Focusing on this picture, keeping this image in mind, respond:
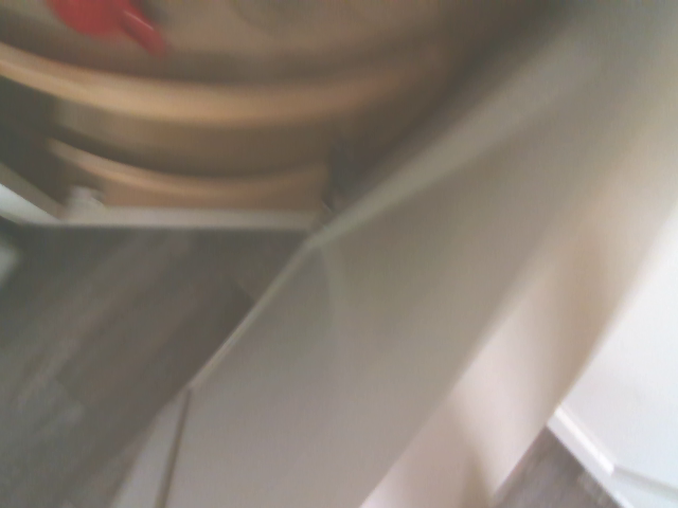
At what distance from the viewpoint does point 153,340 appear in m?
0.880

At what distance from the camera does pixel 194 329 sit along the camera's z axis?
0.891m

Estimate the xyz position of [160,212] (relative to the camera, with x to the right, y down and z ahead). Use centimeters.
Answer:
(-23.3, -5.7, 84.3)

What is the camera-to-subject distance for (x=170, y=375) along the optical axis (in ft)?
2.892

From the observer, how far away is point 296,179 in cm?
82.6

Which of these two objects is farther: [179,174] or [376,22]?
[179,174]

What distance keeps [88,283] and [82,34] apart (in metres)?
0.469

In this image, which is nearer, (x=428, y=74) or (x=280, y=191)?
(x=428, y=74)

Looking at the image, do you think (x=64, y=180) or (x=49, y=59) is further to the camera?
(x=64, y=180)

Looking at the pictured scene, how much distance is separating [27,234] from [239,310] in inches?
11.68

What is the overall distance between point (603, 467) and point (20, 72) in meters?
0.824

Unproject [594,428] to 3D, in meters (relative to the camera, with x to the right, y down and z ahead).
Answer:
(0.318, 0.215, 0.804)

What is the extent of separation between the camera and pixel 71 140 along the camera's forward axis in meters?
0.752

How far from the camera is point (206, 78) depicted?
49.6 centimetres

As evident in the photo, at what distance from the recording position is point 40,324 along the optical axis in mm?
852

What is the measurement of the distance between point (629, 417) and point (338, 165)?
0.435 metres

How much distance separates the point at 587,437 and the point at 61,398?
0.695 metres

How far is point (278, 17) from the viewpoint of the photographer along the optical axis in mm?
487

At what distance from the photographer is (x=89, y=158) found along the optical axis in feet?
2.470

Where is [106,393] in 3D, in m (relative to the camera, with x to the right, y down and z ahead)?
(-0.310, 0.184, 0.863)

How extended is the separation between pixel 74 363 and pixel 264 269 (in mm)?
279
